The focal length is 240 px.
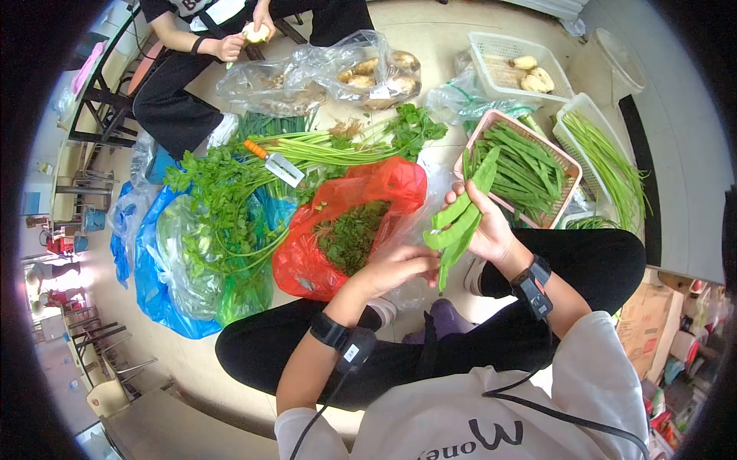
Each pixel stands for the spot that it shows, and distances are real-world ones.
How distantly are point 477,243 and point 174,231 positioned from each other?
72.7cm

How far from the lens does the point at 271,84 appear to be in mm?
646

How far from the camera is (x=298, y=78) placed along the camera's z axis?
594 millimetres

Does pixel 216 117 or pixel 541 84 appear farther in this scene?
pixel 216 117

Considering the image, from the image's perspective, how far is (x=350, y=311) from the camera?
1.009 feet

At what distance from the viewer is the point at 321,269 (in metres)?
0.66

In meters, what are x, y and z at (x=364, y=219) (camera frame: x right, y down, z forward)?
(-0.045, -0.067, 0.623)

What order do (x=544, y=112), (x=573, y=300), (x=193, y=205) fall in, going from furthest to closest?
(x=544, y=112)
(x=193, y=205)
(x=573, y=300)

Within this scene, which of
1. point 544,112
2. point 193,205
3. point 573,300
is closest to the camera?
point 573,300

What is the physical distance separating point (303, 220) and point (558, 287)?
23.64 inches

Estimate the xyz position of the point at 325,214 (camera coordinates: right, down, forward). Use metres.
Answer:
(-0.151, -0.080, 0.622)

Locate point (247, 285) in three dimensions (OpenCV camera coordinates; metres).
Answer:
(-0.365, 0.112, 0.562)

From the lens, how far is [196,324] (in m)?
0.60

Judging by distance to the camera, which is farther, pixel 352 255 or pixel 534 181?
pixel 352 255

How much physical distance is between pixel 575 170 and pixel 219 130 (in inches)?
47.23

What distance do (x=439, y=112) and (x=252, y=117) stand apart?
0.66 meters

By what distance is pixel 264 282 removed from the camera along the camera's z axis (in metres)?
0.64

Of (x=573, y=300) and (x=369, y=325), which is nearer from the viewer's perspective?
(x=573, y=300)

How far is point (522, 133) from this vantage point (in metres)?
0.53

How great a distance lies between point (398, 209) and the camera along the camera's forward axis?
0.53 m

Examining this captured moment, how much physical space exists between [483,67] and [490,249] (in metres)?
0.55

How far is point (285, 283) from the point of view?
562 mm

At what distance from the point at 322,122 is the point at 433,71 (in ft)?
1.47
